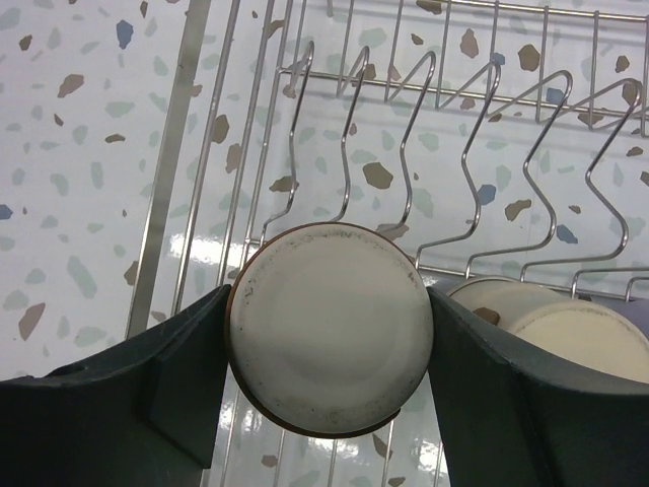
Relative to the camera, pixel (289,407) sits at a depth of 117 millimetres.
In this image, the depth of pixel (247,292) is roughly 119 millimetres.
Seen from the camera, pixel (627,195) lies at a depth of 254 millimetres.
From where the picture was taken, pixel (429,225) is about 259 millimetres away.
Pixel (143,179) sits 273 millimetres from the camera.
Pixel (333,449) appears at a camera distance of 247 millimetres.
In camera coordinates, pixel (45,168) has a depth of 277 millimetres.
